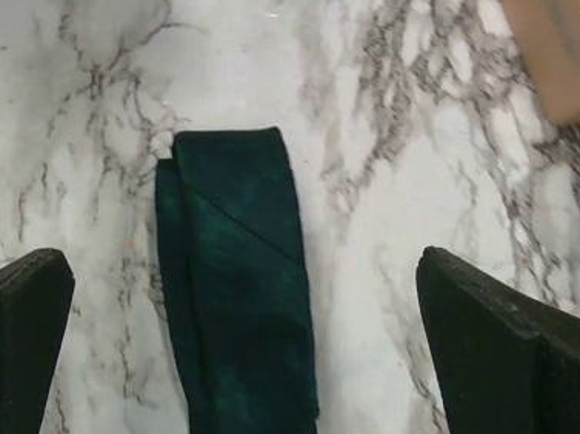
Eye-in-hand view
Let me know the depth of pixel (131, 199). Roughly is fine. 9 inches.
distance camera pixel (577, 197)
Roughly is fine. 10 inches.
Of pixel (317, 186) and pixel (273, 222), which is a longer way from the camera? Pixel (317, 186).
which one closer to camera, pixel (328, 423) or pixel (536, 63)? Pixel (328, 423).
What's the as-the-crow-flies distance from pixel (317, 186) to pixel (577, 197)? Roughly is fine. 4 inches.
